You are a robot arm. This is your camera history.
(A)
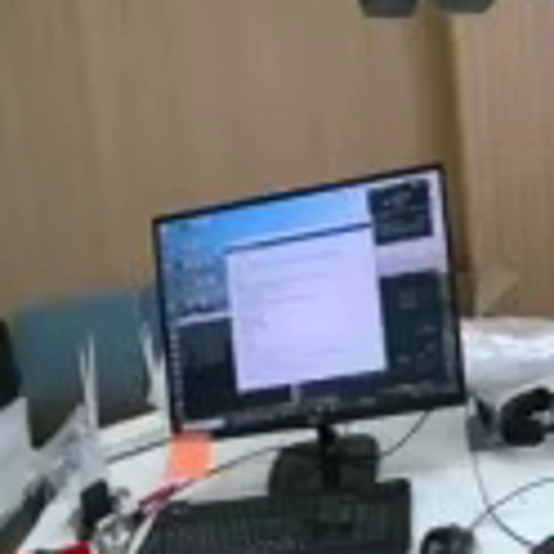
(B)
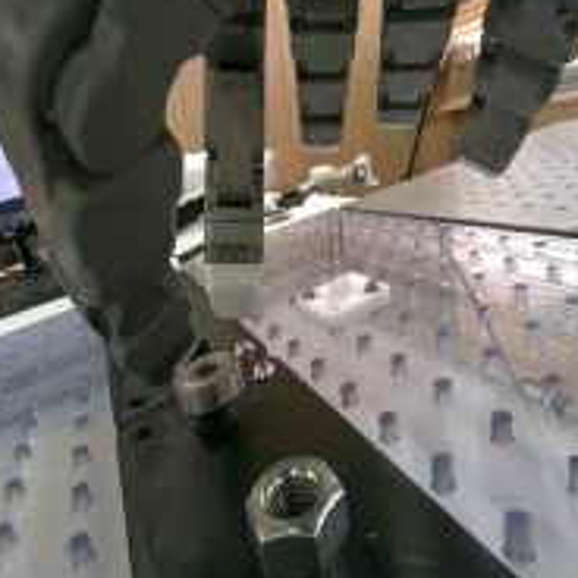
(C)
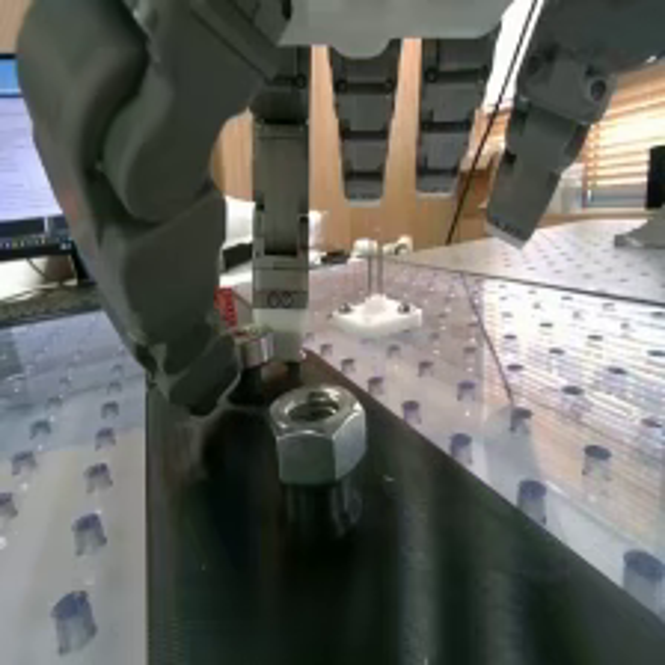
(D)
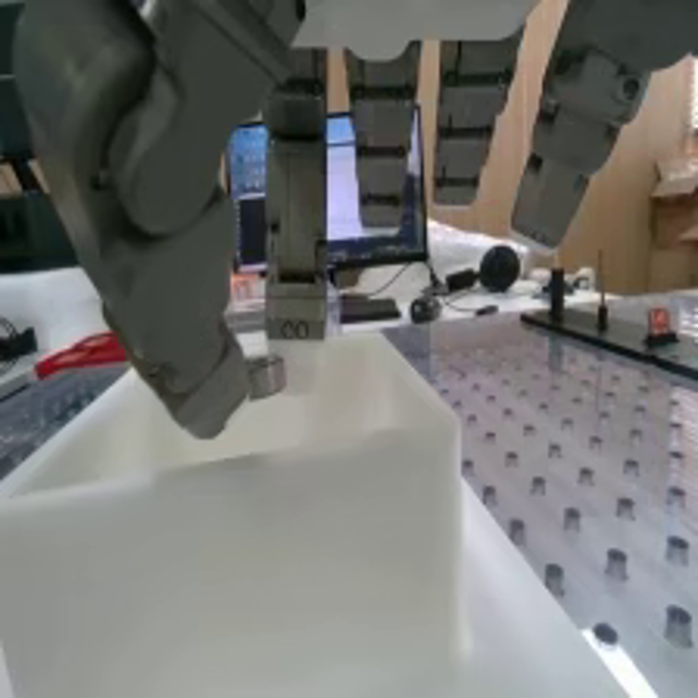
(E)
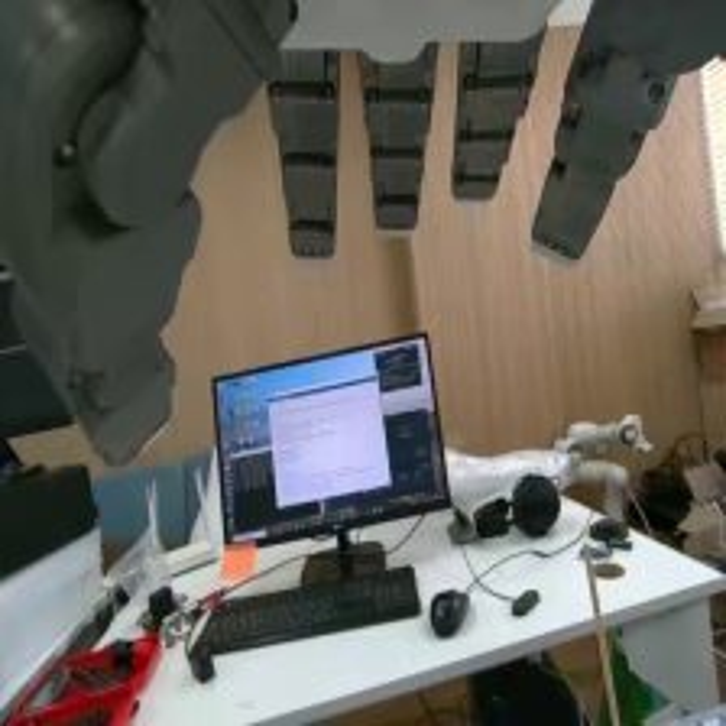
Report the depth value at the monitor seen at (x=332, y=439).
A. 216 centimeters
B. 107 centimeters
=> B.
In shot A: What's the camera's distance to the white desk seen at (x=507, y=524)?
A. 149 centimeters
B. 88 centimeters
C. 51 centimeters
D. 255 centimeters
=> B.
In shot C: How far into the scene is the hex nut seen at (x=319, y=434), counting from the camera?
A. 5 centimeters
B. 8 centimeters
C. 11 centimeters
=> B.
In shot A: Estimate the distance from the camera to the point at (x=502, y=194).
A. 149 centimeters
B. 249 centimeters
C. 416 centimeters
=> B.
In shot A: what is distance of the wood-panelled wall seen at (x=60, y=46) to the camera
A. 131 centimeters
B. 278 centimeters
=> B.
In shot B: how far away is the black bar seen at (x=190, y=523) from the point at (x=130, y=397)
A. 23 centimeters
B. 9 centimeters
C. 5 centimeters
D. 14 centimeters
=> B.
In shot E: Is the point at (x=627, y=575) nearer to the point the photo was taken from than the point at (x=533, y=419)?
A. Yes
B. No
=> A.
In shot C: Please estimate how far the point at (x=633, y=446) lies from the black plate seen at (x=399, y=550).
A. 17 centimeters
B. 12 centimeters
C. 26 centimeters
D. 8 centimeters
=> D.
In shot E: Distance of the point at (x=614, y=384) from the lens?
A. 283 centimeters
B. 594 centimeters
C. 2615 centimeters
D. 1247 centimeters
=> A.
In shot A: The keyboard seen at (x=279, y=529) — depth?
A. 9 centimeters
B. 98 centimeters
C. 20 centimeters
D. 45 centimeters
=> B.
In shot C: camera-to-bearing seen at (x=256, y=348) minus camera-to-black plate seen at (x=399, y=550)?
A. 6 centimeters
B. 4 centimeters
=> A.
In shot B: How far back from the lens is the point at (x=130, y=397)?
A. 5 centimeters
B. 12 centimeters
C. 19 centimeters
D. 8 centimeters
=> C.
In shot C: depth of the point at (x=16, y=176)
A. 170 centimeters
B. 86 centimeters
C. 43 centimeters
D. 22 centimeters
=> B.
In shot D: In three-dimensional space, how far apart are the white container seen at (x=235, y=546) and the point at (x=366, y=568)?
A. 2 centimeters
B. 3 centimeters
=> B.
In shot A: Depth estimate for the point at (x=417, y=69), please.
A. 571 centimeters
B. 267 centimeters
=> B.
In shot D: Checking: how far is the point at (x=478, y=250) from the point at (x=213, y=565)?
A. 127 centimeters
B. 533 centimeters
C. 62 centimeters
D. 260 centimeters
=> A.
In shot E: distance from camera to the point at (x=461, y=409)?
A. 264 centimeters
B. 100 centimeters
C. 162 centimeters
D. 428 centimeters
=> A.
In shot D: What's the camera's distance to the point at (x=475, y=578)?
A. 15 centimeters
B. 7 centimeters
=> A.
